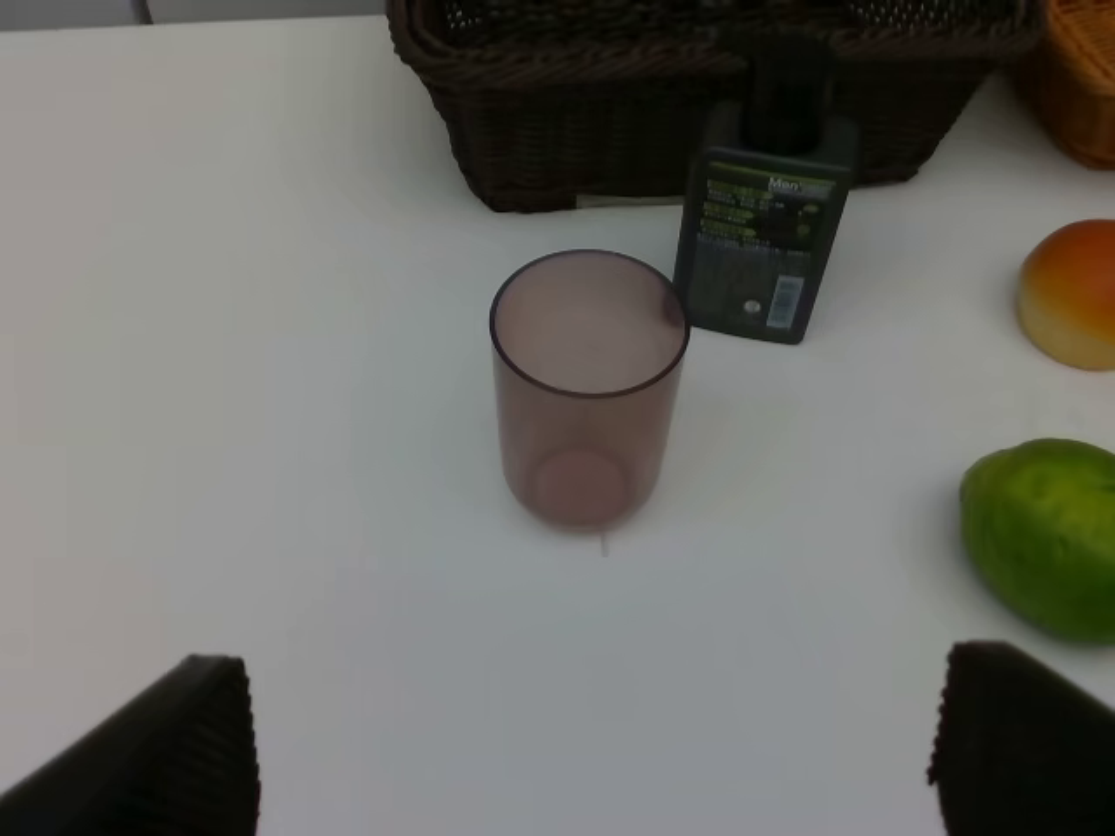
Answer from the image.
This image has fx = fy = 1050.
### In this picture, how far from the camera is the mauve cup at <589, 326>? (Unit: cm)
39 centimeters

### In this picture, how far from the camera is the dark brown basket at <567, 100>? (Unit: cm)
46 centimeters

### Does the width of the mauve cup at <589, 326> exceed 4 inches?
No

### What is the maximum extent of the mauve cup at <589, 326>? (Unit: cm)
11 centimeters

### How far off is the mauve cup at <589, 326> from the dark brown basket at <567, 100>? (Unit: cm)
13 centimeters

